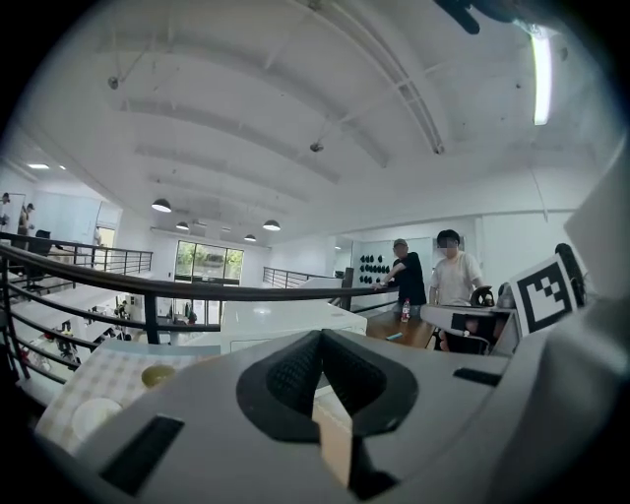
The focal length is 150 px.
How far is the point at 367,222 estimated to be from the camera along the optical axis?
118.28 inches

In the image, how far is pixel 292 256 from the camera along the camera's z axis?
5467mm

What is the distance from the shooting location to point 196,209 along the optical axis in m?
4.93

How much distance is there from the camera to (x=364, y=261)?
5047 millimetres

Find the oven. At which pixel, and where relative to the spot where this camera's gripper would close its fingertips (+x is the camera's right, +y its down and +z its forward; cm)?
[275,321], offset (-11.7, 12.5, 25.3)

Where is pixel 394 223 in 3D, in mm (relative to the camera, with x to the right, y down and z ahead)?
(1387, -531, 2458)

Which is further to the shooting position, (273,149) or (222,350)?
(273,149)

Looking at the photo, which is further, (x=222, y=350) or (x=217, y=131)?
(x=217, y=131)

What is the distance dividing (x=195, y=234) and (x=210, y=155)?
364.1 cm

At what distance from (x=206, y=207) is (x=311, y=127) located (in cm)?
518.5

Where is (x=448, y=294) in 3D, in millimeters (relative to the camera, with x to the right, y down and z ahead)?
(1356, 426, 1206)

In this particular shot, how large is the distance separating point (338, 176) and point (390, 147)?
1584mm

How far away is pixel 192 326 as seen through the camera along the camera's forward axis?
23.63 inches

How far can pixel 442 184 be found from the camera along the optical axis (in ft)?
6.28

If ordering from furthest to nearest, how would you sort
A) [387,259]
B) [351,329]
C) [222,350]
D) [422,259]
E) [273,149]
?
[387,259] > [422,259] > [273,149] > [351,329] > [222,350]

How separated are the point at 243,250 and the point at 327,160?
4781mm

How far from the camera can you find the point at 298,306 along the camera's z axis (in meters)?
0.55

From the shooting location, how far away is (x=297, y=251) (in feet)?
17.44
